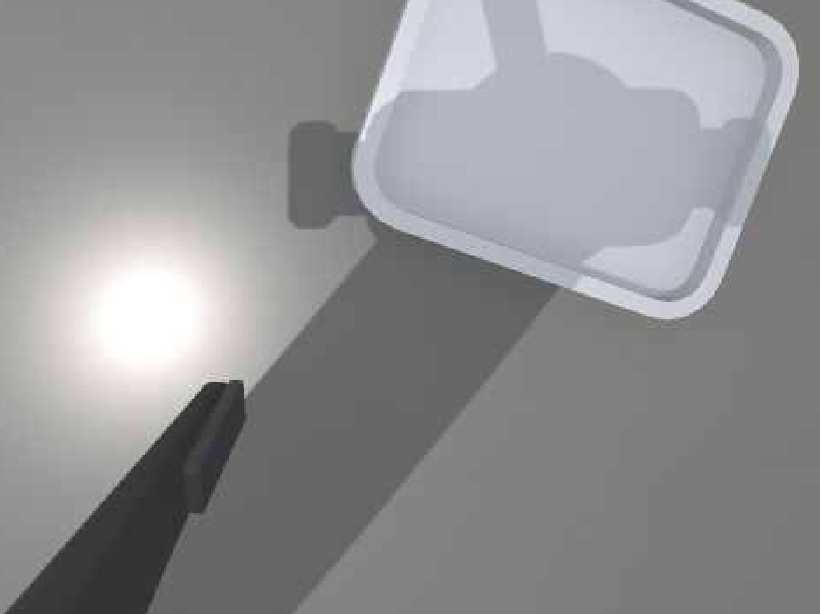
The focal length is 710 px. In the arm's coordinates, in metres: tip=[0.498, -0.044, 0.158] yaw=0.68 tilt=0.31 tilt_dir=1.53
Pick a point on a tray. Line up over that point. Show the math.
Tray: pixel (573, 110)
Where the gripper would land: (423, 275)
Gap right in the picture: about 0.047 m
Gap up in the picture: about 0.055 m
Picture right, in the arm's axes = (cos(yaw), sin(yaw)) = (cos(0.68), sin(0.68)) = (0.778, 0.629)
Picture up, in the arm's axes = (-sin(yaw), cos(yaw)) = (-0.629, 0.778)
Move = gap right * picture right + gap up * picture up = 0.047 * (0.778, 0.629) + 0.055 * (-0.629, 0.778) = (0.002, 0.072) m
Target = tip + move = (0.498, -0.044) + (0.002, 0.072) = (0.500, 0.028) m
Distance to move = sqrt(0.002^2 + 0.072^2) = 0.072 m
Already lined up (within 0.02 m)? 0.072 >= 0.02, so no
